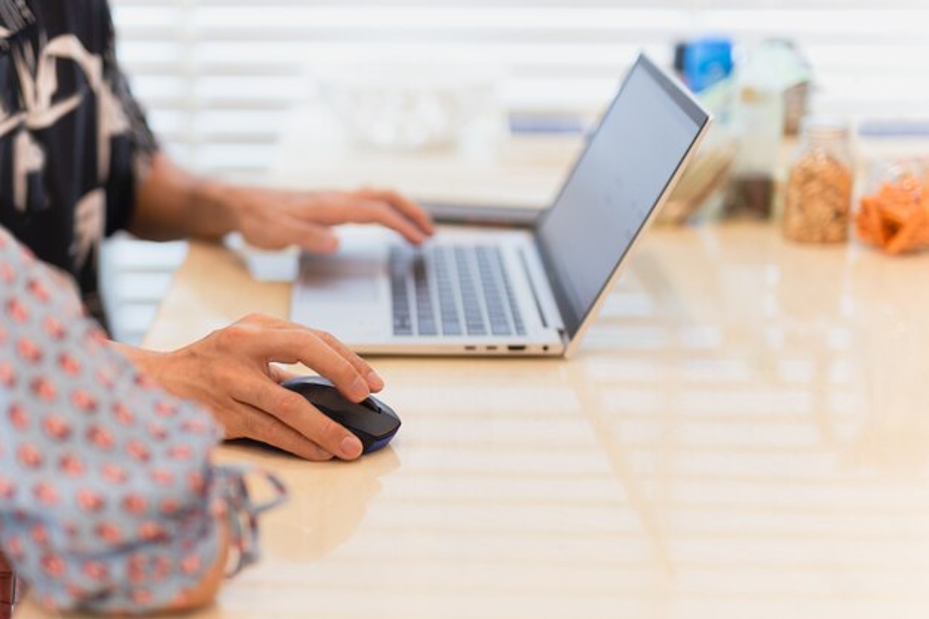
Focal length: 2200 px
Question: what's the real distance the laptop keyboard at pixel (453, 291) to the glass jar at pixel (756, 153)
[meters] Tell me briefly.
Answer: 0.45 meters

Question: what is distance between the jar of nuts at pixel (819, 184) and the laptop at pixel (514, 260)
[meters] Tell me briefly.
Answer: 0.32 meters or so.

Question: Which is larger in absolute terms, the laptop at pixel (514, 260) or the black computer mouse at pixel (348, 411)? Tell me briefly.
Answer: The laptop wins.

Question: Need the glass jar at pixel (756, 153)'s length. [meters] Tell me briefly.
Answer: Probably 0.14 meters.

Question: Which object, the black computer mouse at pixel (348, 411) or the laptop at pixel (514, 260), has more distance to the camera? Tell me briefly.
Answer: The laptop is further away.

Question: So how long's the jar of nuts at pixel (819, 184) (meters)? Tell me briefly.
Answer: It's about 0.12 meters long.

